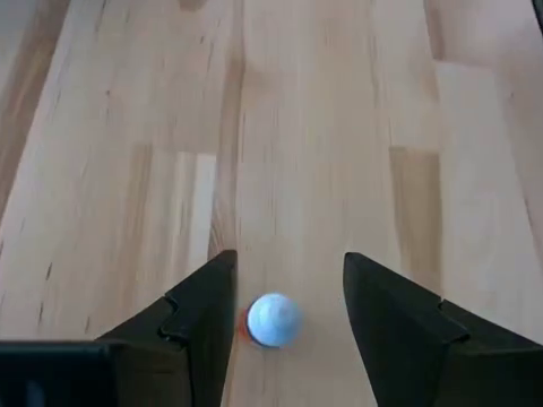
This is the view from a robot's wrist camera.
Q: Which one is closer to the lens, the surface at (364, 113) or the small bottle at (273, 318), in this image? Reply in plain English.
A: The small bottle at (273, 318), I think.
Q: Estimate how far from the lens the surface at (307, 25) is. In cm, please. Reply in plain English.
A: 22.9 centimeters.
Q: the depth at the surface at (363, 301) (cm)? Reply in plain English.
A: Looks like 9.1 centimeters.
Q: How far from the camera would you say the surface at (92, 37) is (cm)? Reply in plain English.
A: 19.2 centimeters or so.
Q: What's the distance from my viewpoint to the surface at (441, 114) (cm)? Reply in plain English.
A: That's 22.5 centimeters.
